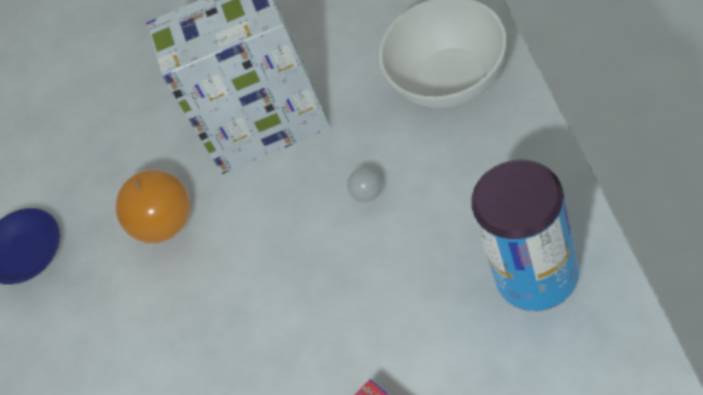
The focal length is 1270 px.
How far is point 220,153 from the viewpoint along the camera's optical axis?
1103 millimetres

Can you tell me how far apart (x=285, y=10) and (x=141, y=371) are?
0.381 metres

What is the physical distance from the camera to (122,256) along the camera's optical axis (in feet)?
3.631

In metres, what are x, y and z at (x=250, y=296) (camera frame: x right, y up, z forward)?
(-0.084, -0.082, 1.054)

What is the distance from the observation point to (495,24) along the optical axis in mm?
1093

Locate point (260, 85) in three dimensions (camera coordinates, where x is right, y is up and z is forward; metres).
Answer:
(-0.076, 0.093, 1.050)

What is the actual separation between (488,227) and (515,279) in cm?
6.7

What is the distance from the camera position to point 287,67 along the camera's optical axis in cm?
104.3

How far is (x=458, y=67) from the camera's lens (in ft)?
3.678

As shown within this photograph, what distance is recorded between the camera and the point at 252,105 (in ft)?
3.500

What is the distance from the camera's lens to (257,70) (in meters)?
1.034

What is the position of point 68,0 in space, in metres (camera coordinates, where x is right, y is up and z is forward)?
(-0.291, 0.202, 1.293)

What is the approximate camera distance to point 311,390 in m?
0.996

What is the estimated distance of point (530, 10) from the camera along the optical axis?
2.113 m
